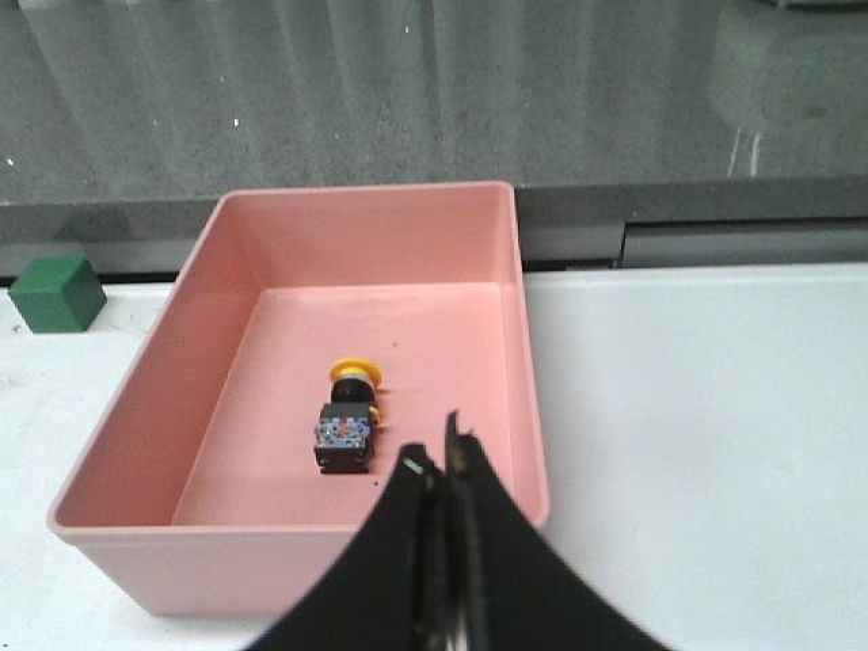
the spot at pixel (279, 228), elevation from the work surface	2.6 inches
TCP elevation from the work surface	10.9 inches
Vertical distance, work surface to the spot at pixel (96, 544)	3.6 inches
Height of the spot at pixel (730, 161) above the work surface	3.5 inches
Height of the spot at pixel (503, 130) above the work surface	3.6 inches
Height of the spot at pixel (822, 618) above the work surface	0.0 inches
